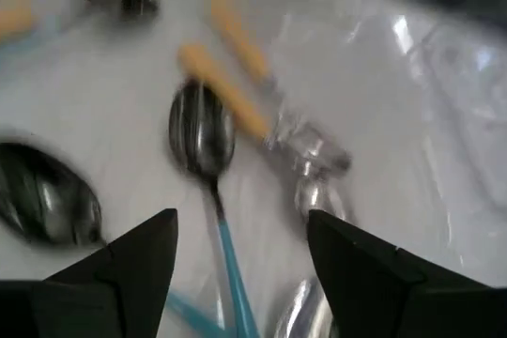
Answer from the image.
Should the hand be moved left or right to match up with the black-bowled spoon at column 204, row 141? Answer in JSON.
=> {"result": "left"}
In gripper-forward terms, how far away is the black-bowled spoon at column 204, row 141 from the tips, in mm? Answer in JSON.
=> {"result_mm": 77}
